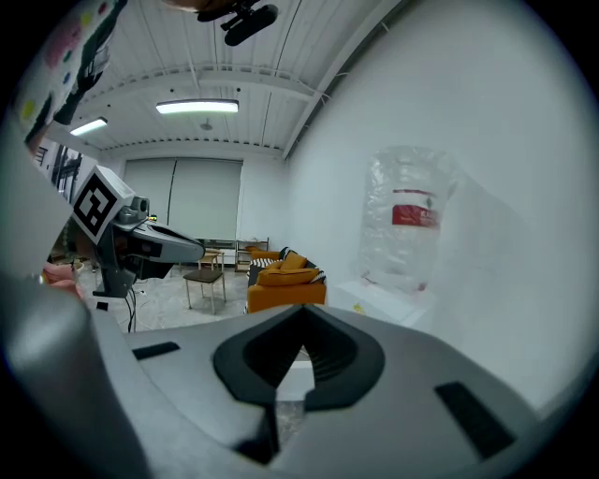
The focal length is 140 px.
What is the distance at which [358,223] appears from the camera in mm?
910

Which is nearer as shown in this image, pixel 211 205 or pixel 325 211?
pixel 325 211

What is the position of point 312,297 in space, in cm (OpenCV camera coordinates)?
(4.6, 55.8, 120.5)

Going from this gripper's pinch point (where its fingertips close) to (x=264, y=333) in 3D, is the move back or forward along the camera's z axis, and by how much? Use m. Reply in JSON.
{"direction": "back", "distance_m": 0.042}

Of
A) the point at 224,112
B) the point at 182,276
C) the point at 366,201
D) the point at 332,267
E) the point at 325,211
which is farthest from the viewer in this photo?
the point at 182,276

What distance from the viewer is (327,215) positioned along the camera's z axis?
52.23 inches

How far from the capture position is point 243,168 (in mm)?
2979

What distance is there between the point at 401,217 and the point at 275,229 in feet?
9.738

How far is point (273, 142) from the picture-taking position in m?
2.909

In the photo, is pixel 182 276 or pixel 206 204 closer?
pixel 182 276

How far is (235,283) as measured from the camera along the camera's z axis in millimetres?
2193

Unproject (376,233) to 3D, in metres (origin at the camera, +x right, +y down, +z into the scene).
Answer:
(0.213, -0.004, 0.408)

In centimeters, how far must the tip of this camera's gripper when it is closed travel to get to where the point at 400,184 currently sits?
41.1

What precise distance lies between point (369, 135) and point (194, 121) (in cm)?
313.2

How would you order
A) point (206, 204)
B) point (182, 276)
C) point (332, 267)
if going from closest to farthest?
point (332, 267) → point (182, 276) → point (206, 204)

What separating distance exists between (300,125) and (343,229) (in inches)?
80.40

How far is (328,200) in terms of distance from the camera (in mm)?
1304

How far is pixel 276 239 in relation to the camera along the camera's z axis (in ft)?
10.341

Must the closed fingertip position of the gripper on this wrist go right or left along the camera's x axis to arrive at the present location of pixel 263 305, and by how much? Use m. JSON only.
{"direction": "left", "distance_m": 0.343}

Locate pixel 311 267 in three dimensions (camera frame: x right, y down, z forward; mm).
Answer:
(46, 348, 1500)

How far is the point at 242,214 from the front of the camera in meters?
2.978

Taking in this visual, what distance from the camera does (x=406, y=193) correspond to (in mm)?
334

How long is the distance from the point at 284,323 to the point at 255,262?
243.7 centimetres

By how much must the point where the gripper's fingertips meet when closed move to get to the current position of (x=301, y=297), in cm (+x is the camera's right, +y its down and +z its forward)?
(-3.7, 48.7, 106.1)

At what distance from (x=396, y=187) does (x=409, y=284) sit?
29.2cm

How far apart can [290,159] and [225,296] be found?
3019mm

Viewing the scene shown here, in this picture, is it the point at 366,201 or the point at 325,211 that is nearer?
the point at 366,201
